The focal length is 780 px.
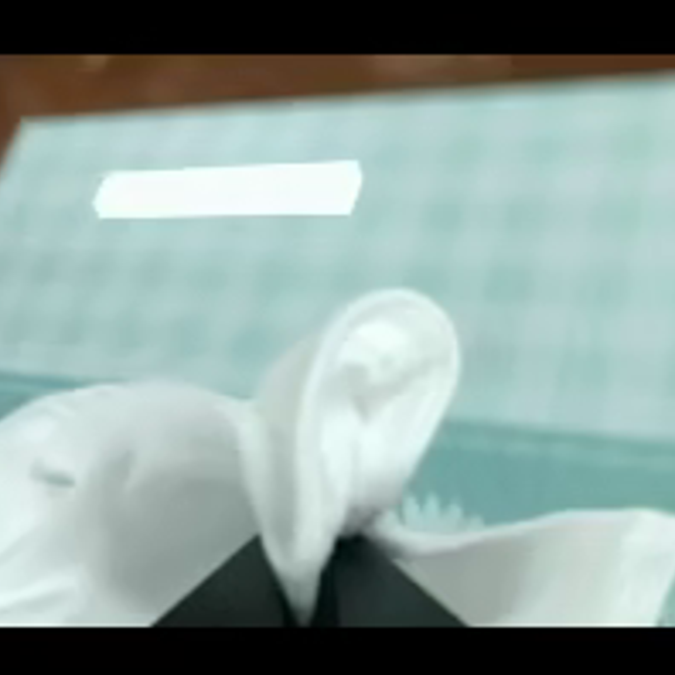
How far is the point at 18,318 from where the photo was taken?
874mm

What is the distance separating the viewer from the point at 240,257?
796 mm

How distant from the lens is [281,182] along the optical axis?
0.818 metres

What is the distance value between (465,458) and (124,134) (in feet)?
1.911

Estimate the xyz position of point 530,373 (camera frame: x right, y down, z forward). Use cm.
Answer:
(15.5, 2.9, 63.8)

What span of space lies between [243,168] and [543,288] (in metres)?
0.353

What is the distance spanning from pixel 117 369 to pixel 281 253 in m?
0.206

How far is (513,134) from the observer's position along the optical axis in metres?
0.751

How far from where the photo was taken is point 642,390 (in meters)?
0.600

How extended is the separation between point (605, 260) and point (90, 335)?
51.5 centimetres

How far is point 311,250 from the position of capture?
2.523 feet

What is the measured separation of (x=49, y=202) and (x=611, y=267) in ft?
2.107

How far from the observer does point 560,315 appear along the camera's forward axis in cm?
65.2

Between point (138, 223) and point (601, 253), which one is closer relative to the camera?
point (601, 253)

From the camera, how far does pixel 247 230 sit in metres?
0.808

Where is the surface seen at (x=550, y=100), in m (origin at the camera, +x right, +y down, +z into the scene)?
(0.197, -0.220, 0.755)

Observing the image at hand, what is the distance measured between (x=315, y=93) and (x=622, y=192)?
1.447 m

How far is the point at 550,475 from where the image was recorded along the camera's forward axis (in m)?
0.595

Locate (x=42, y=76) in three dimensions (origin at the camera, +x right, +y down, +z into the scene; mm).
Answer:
(-942, -832, 2511)

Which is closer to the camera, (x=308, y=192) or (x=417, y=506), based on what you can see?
(x=417, y=506)
